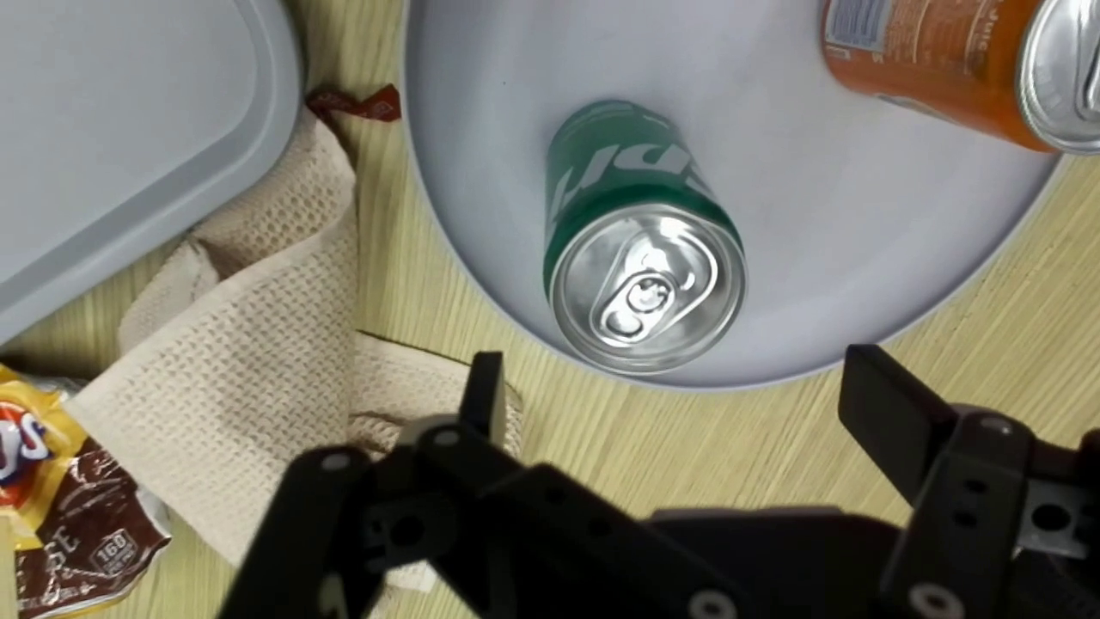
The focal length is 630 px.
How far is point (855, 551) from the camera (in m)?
0.086
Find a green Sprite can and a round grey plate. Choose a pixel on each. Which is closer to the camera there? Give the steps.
Green Sprite can: pixel (648, 291), depth ≈ 17.0 cm
Round grey plate: pixel (815, 232), depth ≈ 27.8 cm
Compare the depths: 17.0 < 27.8
Closer: green Sprite can
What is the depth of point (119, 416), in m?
0.239
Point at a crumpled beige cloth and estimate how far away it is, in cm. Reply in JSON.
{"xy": [250, 370], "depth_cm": 24.2}
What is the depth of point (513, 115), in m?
0.249
